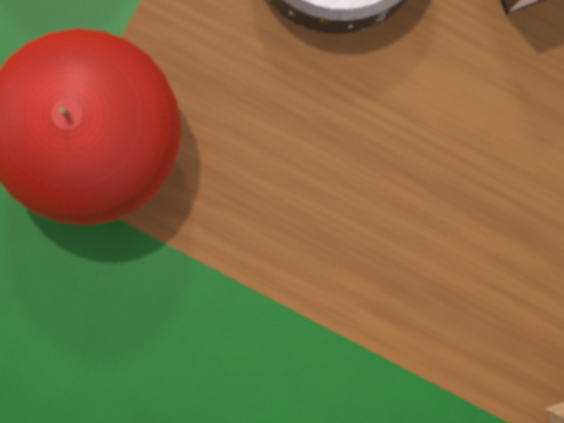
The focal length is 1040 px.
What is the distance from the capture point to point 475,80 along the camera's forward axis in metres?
0.494

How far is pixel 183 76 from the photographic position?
491 millimetres

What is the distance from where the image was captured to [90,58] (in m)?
0.418

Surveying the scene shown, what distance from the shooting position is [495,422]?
1.594 ft

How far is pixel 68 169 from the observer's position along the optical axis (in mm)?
414

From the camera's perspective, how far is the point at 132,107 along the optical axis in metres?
0.418

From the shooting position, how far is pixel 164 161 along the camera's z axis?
435 millimetres

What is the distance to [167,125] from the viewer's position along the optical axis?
432mm
